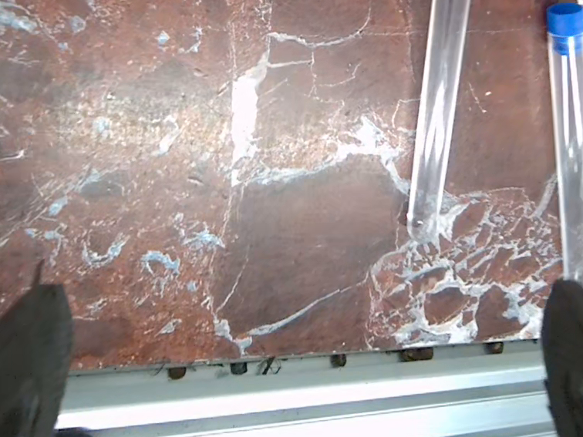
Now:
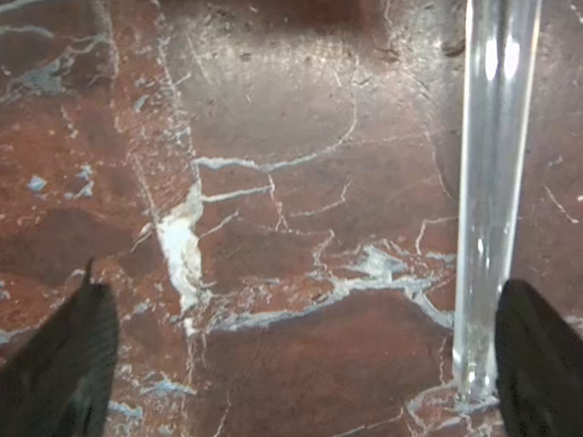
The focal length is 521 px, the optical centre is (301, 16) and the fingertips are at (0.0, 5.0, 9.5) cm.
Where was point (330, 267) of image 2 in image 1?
[337, 132]
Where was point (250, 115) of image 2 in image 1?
[309, 5]
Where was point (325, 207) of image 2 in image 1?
[342, 82]
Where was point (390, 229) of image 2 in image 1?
[378, 104]
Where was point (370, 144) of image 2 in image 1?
[374, 36]
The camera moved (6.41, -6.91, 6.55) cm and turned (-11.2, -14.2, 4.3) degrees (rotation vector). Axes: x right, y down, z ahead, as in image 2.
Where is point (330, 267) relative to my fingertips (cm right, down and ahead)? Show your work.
Match in image 1: (337, 132)
Lens distortion: small
With the camera's turn undone = (337, 132) rotated by (11.2, 14.2, -4.3) degrees = (475, 23)
Shift in y = 23 − 267 = -244 px
Pixels from centre = 23 − 16 = 7 px
Depth = (focal length × move down − pixels from centre × move ahead) / shift = (521 × (-6.91) − 7 × 6.55) / (-244) = (-3600.11 − 45.85) / (-244) = -3645.96 / (-244) = 14.9 cm
Right of the camera ≈ 0.8 cm
Down from the camera ≈ 6.8 cm
Offset = (right, down, depth) − fingertips = (0.8, 6.8, 14.9) − (0.0, 5.0, 9.5) = (0.8, 1.8, 5.4) cm
Between the fingers? no
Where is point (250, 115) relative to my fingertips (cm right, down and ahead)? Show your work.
Match in image 1: (309, 5)
Lens distortion: small
With the camera's turn undone = (309, 5) rotated by (11.2, 14.2, -4.3) degrees = (439, -107)
Shift in y = -107 − 115 = -222 px
Pixels from centre = -107 − 16 = -123 px
Depth = (focal length × move down − pixels from centre × move ahead) / shift = (521 × (-6.91) − (-123) × 6.55) / (-222) = (-3600.11 − (-805.65)) / (-222) = -2794.46 / (-222) = 12.6 cm
Right of the camera = (x − centre x) × depth / focal length = (250 − 301) × 12.6 / 521 = -1.2 cm
Down from the camera = (y − centre y) × depth / focal length = (115 − 16) × 12.6 / 521 = 2.4 cm
Offset = (right, down, depth) − fingertips = (-1.2, 2.4, 12.6) − (0.0, 5.0, 9.5) = (-1.2, -2.6, 3.1) cm
Between the fingers? no
